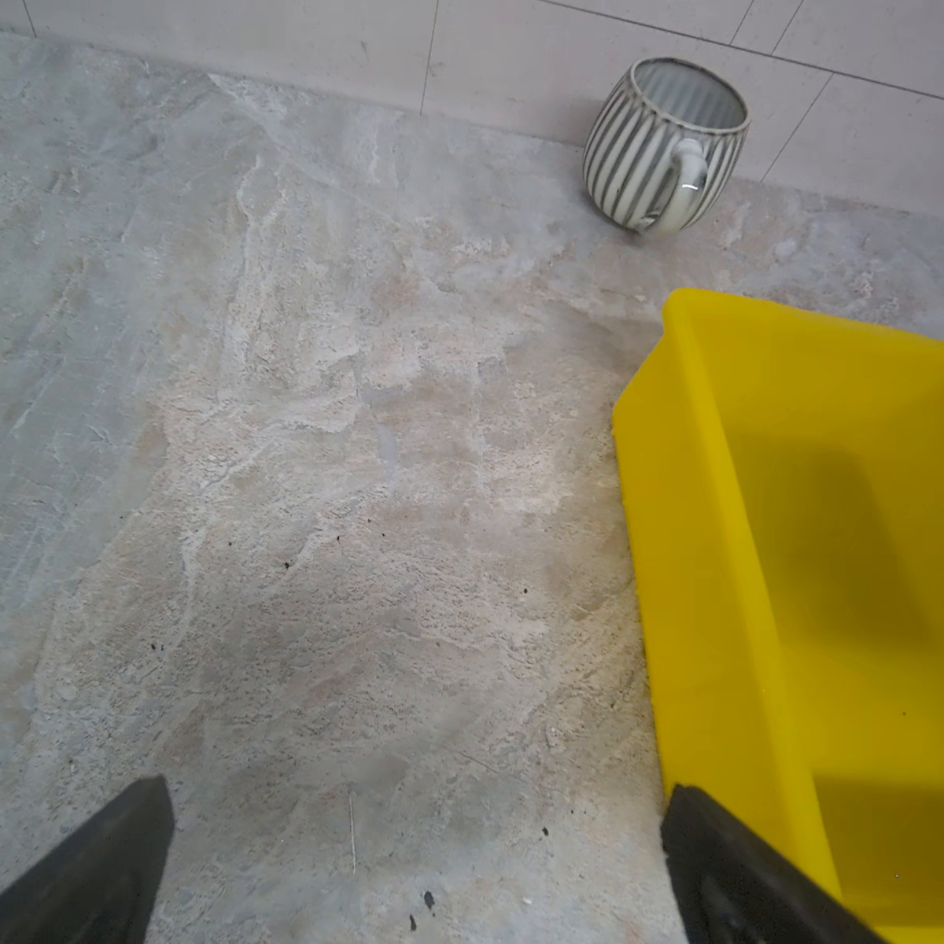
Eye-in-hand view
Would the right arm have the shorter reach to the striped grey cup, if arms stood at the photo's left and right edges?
yes
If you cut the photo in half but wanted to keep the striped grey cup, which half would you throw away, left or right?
left
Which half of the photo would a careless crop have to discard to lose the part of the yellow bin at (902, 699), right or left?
right
